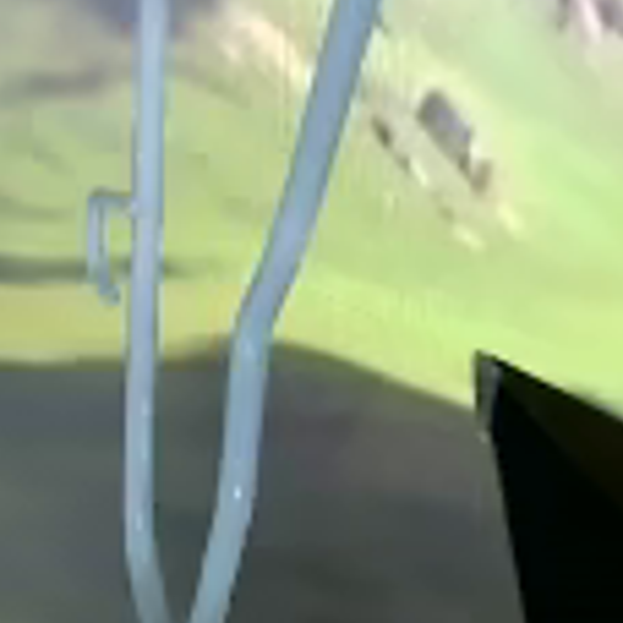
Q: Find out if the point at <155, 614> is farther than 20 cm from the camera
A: Yes
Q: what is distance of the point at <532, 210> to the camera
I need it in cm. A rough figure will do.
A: About 25 cm
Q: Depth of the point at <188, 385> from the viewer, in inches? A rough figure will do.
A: About 11 in
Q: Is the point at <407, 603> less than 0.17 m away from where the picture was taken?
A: No
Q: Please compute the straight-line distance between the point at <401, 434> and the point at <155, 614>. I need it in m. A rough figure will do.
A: About 0.07 m
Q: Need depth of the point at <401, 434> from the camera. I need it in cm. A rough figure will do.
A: About 27 cm
